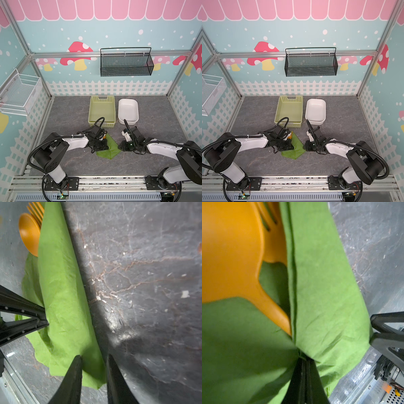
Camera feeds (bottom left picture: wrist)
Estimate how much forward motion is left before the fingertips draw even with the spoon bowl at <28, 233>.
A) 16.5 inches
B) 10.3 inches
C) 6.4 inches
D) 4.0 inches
D)
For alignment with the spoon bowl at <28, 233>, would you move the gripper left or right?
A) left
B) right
A)
